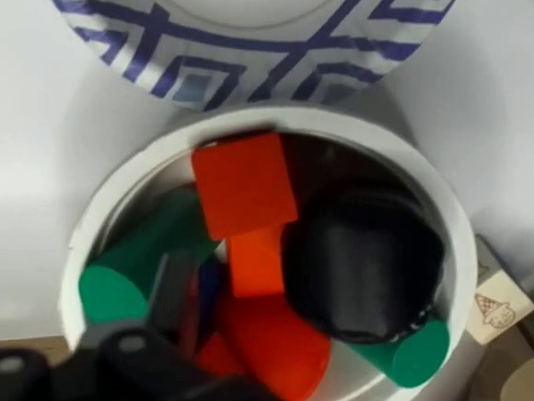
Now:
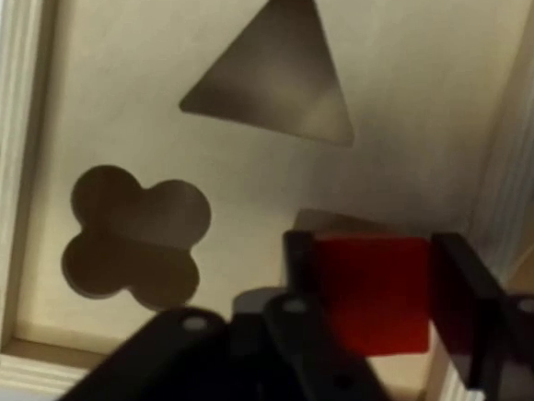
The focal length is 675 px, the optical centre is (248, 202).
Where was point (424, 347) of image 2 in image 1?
out of view
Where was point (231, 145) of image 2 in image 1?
out of view
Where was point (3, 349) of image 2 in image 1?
out of view
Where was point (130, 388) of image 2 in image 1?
on the gripper
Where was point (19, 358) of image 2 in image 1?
out of view
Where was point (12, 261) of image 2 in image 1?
out of view
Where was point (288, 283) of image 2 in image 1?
on the gripper
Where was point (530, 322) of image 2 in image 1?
on the gripper
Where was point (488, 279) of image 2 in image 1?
on the gripper
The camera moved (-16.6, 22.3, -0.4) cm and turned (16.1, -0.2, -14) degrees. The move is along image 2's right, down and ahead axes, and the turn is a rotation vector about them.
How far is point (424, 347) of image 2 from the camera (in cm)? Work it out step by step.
Match in image 1: out of view, so can't triangulate
Depth by eye ≈ 15.8 cm
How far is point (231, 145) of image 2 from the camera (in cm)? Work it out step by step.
Match in image 1: out of view, so can't triangulate
Depth by eye ≈ 18.3 cm
